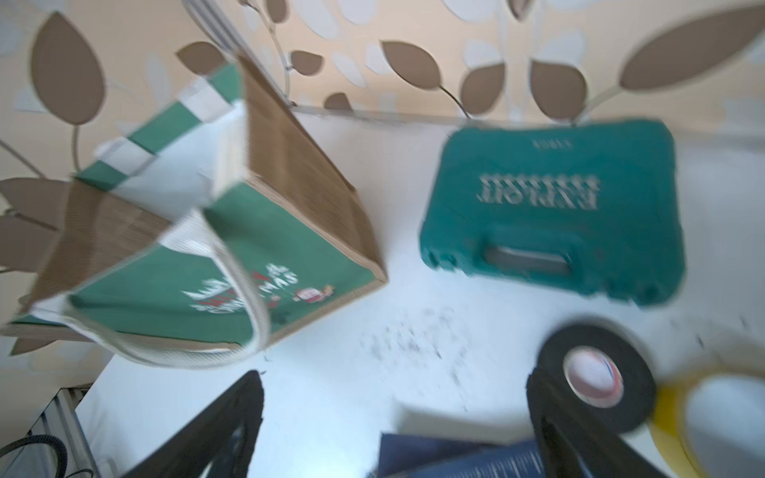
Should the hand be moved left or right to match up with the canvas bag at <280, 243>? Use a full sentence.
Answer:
With the gripper as reference, the canvas bag at <280, 243> sits to the left.
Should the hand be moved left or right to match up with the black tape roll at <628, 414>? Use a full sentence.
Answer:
With the gripper as reference, the black tape roll at <628, 414> sits to the right.
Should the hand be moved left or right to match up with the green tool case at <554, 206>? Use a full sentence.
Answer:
With the gripper as reference, the green tool case at <554, 206> sits to the right.
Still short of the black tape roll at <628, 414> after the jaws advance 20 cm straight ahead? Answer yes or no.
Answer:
no
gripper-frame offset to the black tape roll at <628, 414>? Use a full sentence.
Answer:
It's 20.1 cm to the right, 14.0 cm down and 7.8 cm forward in the gripper's frame.
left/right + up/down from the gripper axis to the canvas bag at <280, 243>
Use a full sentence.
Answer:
The gripper should go 10.3 cm to the left and 3.0 cm down.
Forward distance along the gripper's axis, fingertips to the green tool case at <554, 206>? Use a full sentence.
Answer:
To be level with the green tool case at <554, 206>, the gripper must still advance 20.6 cm.
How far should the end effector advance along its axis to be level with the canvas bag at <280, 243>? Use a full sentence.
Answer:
In the pointing direction, the distance still to close between the jaws and the canvas bag at <280, 243> is 15.6 cm.
